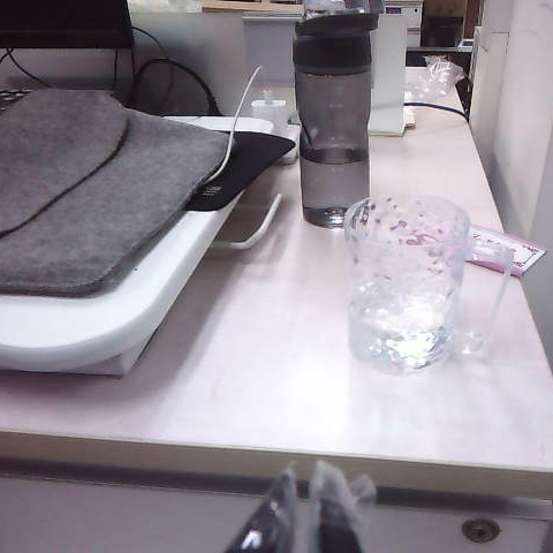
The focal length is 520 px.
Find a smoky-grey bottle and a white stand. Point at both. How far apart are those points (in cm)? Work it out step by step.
Smoky-grey bottle: at (333, 128), depth ~ 48.0 cm
White stand: at (85, 330), depth ~ 29.2 cm
Gap across the image ~ 21.1 cm
Depth gap = 48.0 - 29.2 = 18.8 cm
Distance = sqrt(gap across the image**2 + depth gap**2) = sqrt(21.1**2 + 18.8**2) = 28.3 cm
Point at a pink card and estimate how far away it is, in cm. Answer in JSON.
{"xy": [528, 254], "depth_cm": 47.0}
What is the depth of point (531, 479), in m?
0.281
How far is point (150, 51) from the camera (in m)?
0.726
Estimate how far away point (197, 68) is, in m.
0.740
